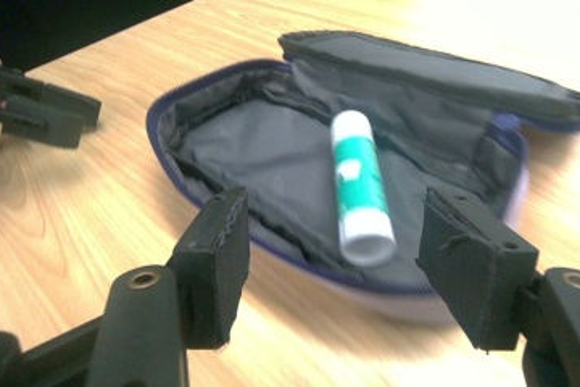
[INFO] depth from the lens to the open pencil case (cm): 24.4
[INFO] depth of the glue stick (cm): 17.2
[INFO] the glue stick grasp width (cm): 2.4
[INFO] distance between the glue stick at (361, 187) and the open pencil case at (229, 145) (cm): 11.2
